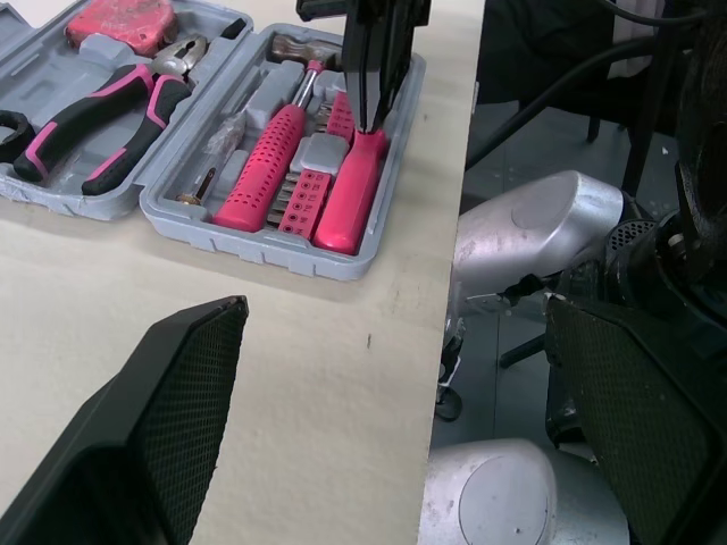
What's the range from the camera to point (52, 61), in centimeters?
28.3
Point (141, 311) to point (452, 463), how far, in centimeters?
20.3
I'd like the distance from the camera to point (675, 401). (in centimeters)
6.1
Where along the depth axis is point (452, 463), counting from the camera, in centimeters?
27.7
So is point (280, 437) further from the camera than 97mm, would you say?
yes
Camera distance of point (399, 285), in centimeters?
22.4
